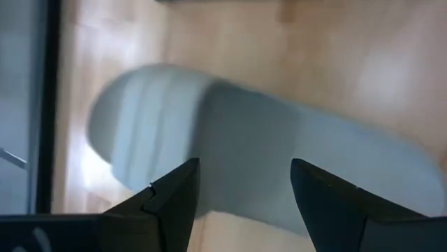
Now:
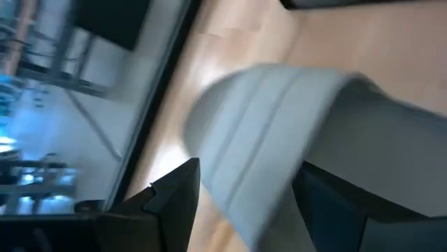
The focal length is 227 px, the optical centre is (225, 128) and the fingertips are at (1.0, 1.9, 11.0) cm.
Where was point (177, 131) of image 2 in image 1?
[84, 135]
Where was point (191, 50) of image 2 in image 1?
[70, 44]
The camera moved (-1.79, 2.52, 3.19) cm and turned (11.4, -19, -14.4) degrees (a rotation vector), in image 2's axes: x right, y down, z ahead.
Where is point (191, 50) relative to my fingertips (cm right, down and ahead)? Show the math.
In image 1: (70, 44)
Lens distortion: small
Corrected for the turn = (70, 44) rotated by (-11.4, 19, 14.4) degrees = (183, 79)
Shift in y = 79 - 50 = 29 px
Pixels from centre = 79 - 128 = -49 px
Depth = (focal length * move down - pixels from centre * move ahead) / shift = (227 * 2.52 - (-49) * 3.19) / 29 = (572.04 - (-156.31)) / 29 = 728.35 / 29 = 25.1 cm
Right of the camera = (x - centre x) * depth / focal length = (191 - 225) * 25.1 / 227 = -3.8 cm
Down from the camera = (y - centre y) * depth / focal length = (50 - 128) * 25.1 / 227 = -8.6 cm
From the fingertips = (right, down, depth) - fingertips = (-3.8, -8.6, 25.1) - (1.0, 1.9, 11.0) = (-4.8, -10.5, 14.1) cm
If I closed now, would that point be between the fingertips? no
